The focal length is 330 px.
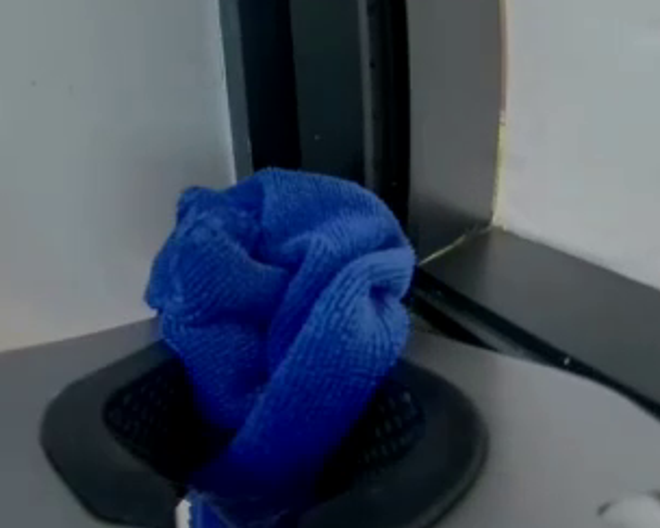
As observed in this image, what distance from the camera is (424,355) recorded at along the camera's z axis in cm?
8.7

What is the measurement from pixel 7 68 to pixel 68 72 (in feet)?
0.108

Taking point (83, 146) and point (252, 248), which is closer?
point (252, 248)

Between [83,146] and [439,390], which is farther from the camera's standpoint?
[83,146]

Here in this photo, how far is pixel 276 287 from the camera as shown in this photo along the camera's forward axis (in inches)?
3.08

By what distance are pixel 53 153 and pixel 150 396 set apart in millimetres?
140

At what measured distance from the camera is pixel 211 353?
0.257 ft

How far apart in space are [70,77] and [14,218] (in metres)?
0.085

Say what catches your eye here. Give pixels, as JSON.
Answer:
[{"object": "cloth", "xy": [285, 309]}]

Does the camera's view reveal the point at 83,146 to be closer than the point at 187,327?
No

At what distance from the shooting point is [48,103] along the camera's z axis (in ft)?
0.366

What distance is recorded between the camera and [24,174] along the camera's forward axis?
0.404 feet

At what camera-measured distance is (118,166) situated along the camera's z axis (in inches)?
5.76

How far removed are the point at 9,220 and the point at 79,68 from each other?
9.4cm

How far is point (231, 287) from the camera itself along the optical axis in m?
0.074

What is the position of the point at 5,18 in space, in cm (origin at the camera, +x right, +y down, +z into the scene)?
(-15.4, -10.4, 7.9)

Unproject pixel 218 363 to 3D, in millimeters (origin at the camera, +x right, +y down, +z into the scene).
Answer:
(-26, 25, 80)

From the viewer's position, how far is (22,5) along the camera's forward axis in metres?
0.080
